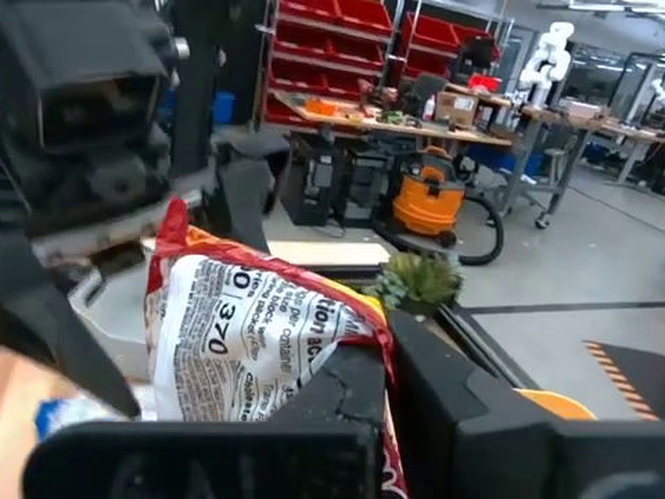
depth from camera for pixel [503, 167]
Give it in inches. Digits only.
143.8
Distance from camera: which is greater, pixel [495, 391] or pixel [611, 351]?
pixel [611, 351]
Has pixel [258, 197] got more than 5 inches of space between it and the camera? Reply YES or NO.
YES
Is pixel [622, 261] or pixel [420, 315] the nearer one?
pixel [420, 315]
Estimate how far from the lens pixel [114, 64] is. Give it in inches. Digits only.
6.2
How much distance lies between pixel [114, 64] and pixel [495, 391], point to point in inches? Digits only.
6.4
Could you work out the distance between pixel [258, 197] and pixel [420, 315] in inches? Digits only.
18.2
